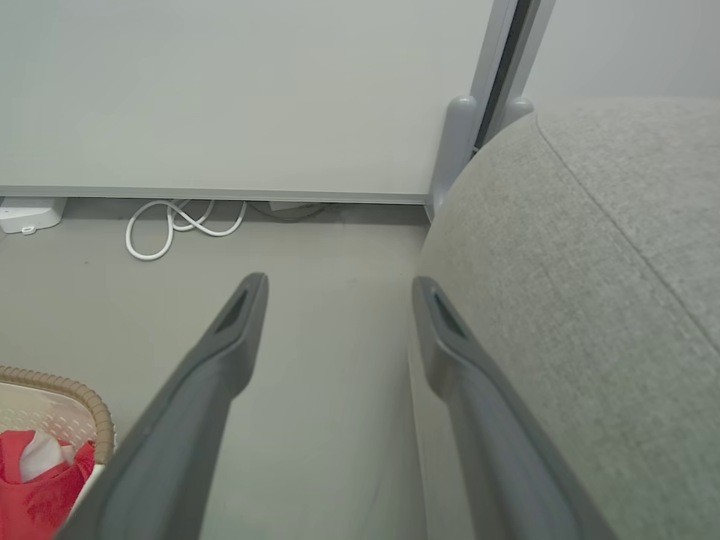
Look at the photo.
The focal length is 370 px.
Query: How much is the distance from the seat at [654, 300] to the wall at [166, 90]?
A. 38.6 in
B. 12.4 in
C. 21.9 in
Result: C. 21.9 in
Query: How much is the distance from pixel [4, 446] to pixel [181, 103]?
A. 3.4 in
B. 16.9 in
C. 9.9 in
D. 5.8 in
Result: B. 16.9 in
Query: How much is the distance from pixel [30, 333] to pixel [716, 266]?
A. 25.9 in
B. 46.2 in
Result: A. 25.9 in
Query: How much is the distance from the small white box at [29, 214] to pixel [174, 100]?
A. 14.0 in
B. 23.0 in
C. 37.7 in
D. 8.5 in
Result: A. 14.0 in
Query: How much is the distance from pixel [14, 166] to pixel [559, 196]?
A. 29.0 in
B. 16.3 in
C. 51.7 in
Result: A. 29.0 in
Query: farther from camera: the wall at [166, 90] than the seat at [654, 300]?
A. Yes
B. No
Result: A. Yes
